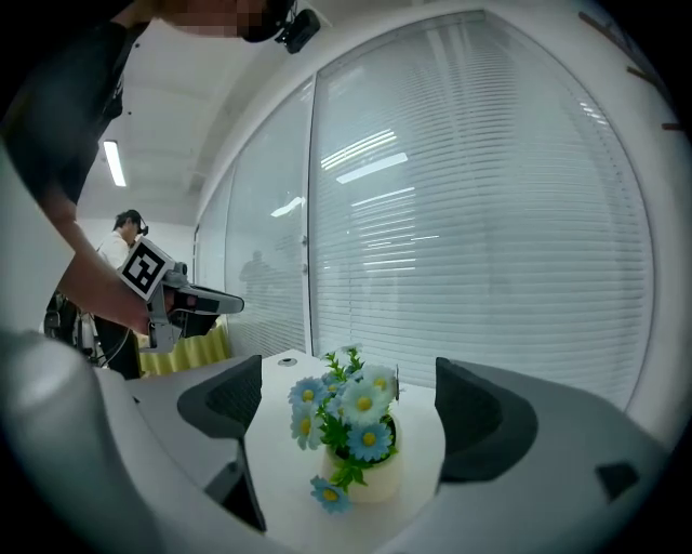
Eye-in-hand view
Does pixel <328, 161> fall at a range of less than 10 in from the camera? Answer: No.
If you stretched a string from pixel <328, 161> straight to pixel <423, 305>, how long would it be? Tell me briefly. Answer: They're about 22.4 in apart.
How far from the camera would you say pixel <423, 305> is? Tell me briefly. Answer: Pixel <423, 305> sits about 14.4 in away.
